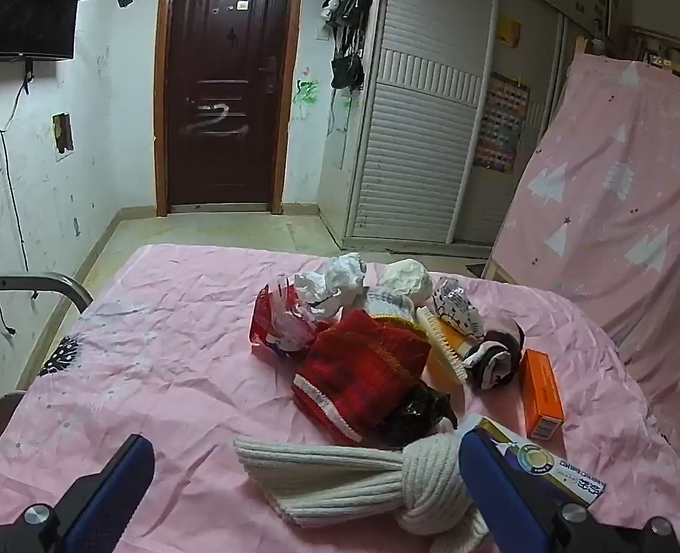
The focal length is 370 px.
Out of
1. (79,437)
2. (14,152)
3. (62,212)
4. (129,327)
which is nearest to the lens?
(79,437)

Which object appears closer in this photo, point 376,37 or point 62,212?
point 62,212

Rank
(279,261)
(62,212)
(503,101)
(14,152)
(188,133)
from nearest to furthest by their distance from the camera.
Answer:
1. (279,261)
2. (14,152)
3. (62,212)
4. (503,101)
5. (188,133)

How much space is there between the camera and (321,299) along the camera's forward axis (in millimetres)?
286

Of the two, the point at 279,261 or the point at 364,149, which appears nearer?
the point at 279,261

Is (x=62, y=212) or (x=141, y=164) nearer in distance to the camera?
(x=62, y=212)

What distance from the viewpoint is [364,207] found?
7.038ft

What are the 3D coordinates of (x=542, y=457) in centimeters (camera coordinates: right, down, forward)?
(13.6, 11.0, 19.2)

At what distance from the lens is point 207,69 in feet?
6.691

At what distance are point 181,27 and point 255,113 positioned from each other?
0.820m

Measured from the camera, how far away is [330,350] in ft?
0.755

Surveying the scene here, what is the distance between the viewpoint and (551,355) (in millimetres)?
335

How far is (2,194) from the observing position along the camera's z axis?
80.0 cm

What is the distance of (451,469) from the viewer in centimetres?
14.8

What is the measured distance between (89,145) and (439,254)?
2254 mm

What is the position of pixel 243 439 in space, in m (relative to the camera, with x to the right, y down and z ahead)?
(-0.049, 0.083, 0.172)

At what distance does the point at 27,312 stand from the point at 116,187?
57.36 inches

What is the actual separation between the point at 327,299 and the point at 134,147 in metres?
2.434

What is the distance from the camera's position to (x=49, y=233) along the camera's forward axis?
118.9 cm

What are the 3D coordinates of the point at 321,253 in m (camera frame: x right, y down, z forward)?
(-0.107, -0.139, 2.182)

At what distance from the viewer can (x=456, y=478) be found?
145 millimetres

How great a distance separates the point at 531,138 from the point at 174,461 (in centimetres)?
272.9

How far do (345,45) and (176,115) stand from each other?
46.14 inches
